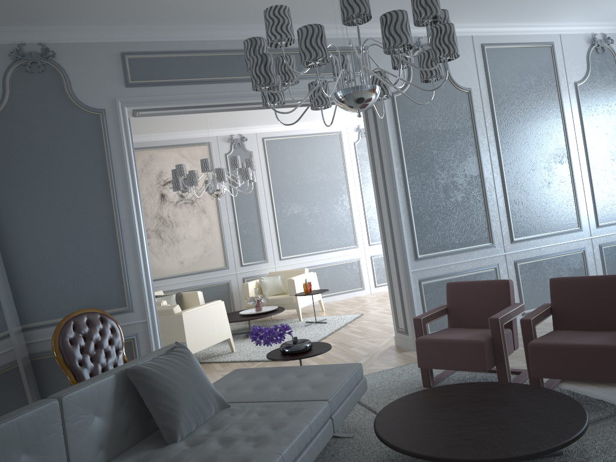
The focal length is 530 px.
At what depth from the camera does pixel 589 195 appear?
17.0ft

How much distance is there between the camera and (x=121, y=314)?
3.72 m

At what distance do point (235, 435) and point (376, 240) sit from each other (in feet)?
21.4

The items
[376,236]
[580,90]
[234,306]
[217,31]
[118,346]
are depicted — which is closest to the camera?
[118,346]

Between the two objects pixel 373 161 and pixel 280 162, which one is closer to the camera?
pixel 373 161

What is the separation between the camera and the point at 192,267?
747 centimetres

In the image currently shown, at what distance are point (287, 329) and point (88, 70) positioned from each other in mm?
2277

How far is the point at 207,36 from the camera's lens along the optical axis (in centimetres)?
403

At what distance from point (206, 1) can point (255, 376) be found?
245 centimetres

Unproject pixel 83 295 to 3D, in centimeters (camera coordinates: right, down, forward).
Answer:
(-153, 50, 365)

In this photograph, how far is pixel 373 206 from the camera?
8.46m

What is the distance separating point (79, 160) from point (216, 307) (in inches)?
85.1

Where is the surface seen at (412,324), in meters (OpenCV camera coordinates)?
(0.87, 0.86, 4.47)

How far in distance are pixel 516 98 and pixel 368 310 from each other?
315 centimetres

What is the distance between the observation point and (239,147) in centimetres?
780

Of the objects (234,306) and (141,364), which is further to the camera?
(234,306)

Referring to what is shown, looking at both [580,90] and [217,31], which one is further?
[580,90]

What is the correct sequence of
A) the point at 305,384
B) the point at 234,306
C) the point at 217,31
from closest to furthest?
the point at 305,384 < the point at 217,31 < the point at 234,306

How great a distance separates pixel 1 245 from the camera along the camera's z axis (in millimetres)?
3503

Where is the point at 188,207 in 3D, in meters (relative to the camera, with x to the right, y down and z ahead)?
(-1.68, -0.20, 7.50)

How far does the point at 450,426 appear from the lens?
2.22m

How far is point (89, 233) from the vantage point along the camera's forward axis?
3682 millimetres

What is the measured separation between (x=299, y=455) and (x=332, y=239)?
20.4 feet
